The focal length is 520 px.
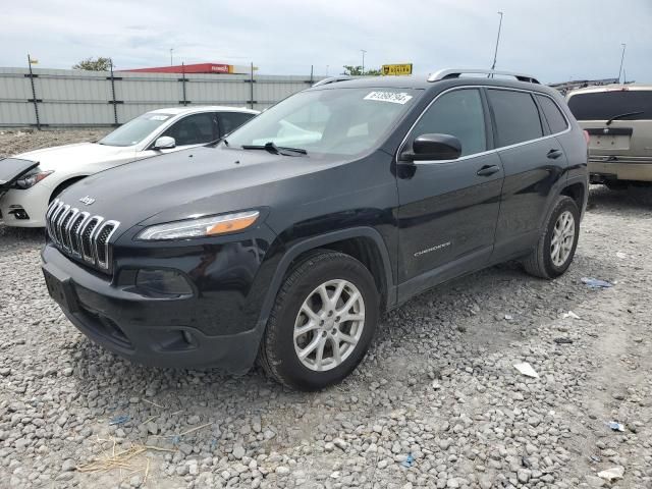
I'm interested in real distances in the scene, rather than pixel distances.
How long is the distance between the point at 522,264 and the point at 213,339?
330 centimetres

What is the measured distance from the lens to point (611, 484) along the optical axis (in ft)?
7.69

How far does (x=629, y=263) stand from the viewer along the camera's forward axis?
546 cm

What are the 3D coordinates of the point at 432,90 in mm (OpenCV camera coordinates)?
(711, -1031, 3457)

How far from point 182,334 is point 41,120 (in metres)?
19.9

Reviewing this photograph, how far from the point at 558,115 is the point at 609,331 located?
6.66 feet

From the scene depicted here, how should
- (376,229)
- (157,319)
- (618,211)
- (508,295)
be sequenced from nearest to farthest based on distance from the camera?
(157,319) → (376,229) → (508,295) → (618,211)

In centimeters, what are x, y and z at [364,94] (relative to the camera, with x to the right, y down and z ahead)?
(27, -106, 363)

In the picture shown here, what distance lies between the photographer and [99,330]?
2686 mm

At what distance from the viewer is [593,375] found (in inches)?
127

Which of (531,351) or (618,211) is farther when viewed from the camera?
(618,211)

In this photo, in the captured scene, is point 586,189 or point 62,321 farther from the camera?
point 586,189

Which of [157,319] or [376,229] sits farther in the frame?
[376,229]

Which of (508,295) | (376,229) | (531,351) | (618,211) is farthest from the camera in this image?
(618,211)

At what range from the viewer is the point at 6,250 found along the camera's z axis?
18.3 ft

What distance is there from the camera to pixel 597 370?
330 centimetres

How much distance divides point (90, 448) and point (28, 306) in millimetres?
2048

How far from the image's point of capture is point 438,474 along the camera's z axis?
2373 mm

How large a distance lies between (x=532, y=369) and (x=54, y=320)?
3.34 m

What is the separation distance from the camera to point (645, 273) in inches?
202

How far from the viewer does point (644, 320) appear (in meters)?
4.05

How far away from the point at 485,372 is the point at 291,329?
1.35 metres

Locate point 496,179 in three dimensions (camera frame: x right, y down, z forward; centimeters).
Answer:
(125, -47, 379)
